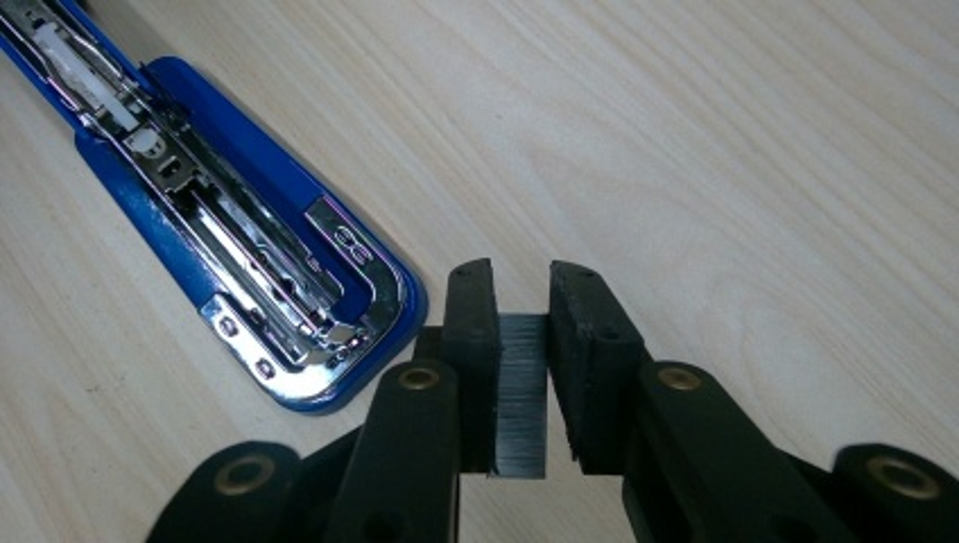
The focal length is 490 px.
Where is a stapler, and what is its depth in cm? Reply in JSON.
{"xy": [301, 288], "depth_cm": 14.5}
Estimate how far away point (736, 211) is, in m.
0.162
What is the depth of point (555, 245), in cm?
16.3
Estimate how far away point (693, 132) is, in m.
0.168
